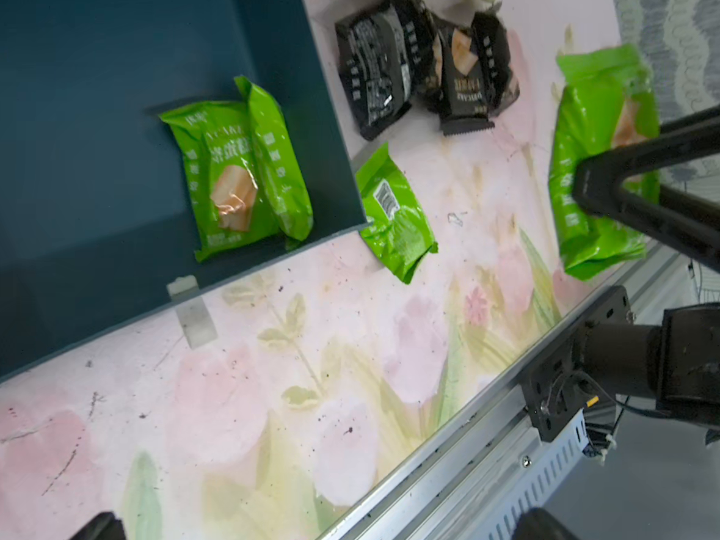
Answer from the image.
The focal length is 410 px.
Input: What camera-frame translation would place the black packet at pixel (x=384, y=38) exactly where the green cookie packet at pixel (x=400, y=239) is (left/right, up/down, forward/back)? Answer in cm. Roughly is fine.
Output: 1 to the right, 11 down, 2 forward
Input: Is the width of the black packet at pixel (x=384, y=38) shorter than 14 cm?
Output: yes
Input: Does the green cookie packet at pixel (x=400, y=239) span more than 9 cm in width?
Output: no
